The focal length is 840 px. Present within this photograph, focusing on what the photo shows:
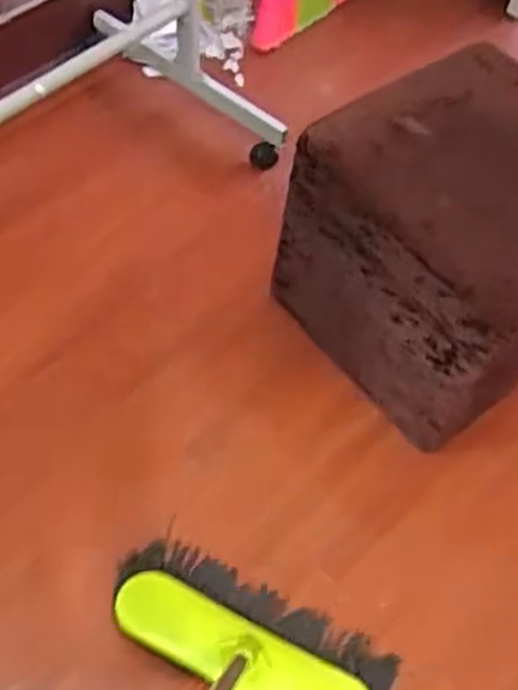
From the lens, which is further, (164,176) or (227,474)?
(164,176)

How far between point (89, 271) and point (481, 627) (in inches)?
50.68

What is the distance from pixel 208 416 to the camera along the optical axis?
60.35 inches

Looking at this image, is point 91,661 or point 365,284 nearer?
point 91,661

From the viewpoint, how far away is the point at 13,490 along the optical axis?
136.1 cm

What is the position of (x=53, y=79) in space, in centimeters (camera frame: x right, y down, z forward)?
(-35.1, -45.2, 150.5)

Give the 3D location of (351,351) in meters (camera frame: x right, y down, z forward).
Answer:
(0.164, 0.013, 1.487)

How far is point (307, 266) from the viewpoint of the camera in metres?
1.487

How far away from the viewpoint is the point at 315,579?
1.265 m

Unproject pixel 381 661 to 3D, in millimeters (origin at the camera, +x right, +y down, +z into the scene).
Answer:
(174, 449, 1153)

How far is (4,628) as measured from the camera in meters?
1.222

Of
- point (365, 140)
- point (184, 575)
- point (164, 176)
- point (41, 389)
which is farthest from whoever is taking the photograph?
point (164, 176)

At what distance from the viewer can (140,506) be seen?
4.471ft

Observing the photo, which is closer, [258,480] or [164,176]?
[258,480]

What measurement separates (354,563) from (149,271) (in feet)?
3.472

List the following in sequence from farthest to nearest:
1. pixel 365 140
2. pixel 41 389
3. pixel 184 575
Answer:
pixel 41 389 > pixel 365 140 > pixel 184 575

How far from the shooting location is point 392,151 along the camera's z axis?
4.456 ft

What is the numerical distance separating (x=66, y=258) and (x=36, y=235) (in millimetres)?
86

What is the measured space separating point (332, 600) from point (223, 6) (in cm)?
151.5

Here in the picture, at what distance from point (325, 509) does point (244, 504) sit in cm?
13.5

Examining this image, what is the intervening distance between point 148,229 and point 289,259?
2.149 ft

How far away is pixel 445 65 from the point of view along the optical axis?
142.9 centimetres

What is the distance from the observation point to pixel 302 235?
1.446 meters
